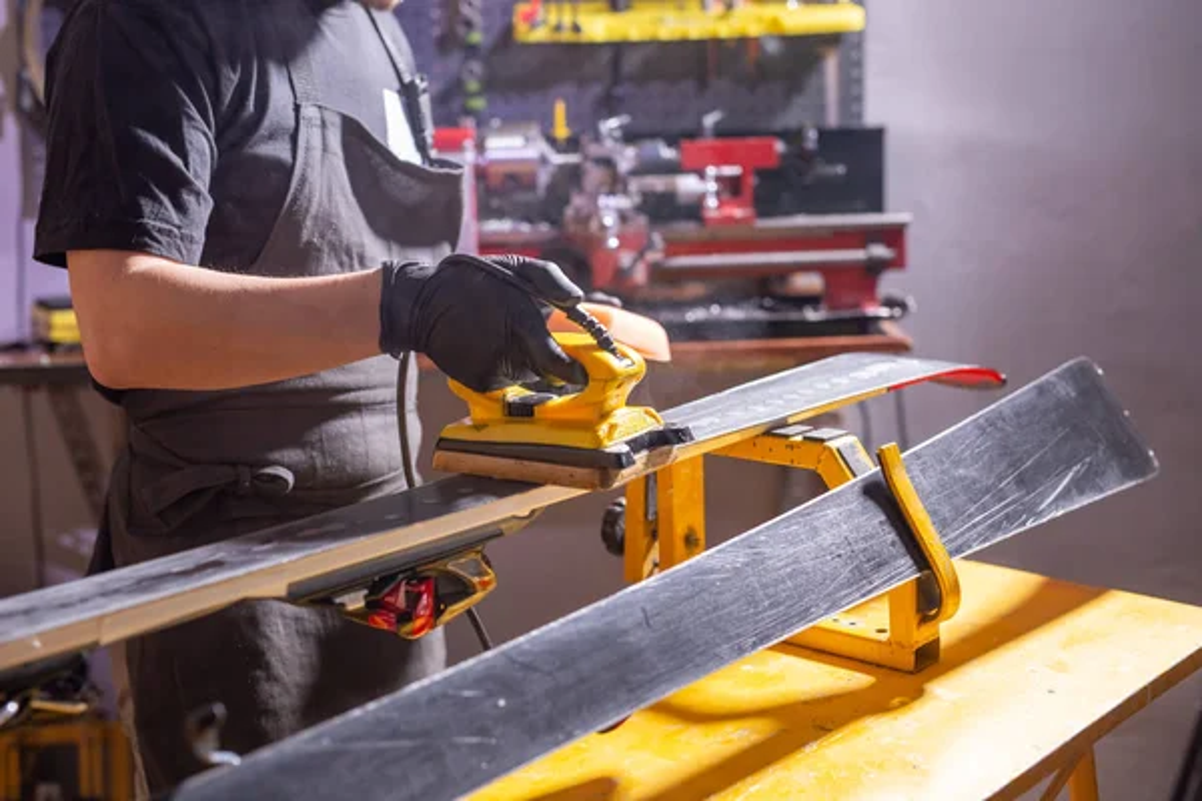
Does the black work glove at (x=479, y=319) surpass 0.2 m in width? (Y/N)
N
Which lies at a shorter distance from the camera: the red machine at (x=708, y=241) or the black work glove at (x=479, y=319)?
black work glove
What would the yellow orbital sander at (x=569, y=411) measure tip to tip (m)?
0.23
